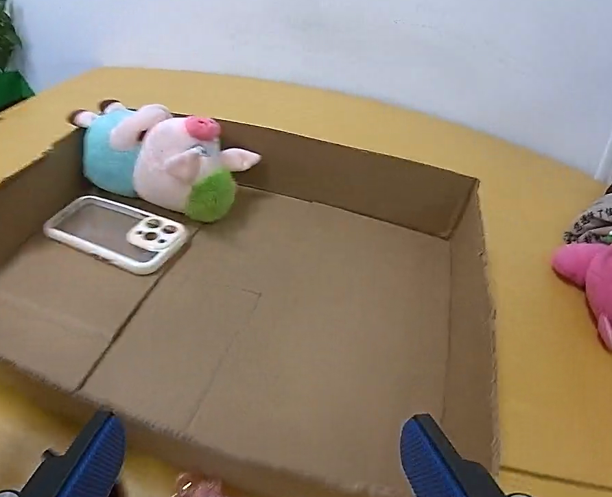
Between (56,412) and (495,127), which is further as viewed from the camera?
(495,127)

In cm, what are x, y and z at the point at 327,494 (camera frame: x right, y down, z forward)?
(1.3, 11.5, 17.5)

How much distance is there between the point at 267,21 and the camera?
86.0cm

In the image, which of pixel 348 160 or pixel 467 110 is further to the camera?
pixel 467 110

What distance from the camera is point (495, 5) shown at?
2.349ft

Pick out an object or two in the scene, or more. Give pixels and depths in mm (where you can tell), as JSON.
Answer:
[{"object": "clear phone case", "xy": [121, 234]}, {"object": "teal shirt", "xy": [108, 153], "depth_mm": 392}, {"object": "shallow cardboard box", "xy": [471, 306], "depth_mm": 312}]

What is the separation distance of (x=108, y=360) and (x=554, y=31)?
3.212 feet

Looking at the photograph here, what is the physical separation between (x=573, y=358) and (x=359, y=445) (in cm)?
25.8

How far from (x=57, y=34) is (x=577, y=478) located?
1.414 metres

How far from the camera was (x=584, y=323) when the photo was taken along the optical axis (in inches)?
15.70

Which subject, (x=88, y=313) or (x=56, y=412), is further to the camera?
(x=88, y=313)

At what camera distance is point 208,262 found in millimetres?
378

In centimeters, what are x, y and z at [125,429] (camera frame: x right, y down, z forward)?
(-9.5, 9.5, 19.3)

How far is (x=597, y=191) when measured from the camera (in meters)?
0.761

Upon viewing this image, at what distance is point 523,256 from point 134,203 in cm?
46.5

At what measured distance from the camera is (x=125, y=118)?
0.393m

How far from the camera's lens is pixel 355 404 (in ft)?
0.917

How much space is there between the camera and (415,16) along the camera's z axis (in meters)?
0.780
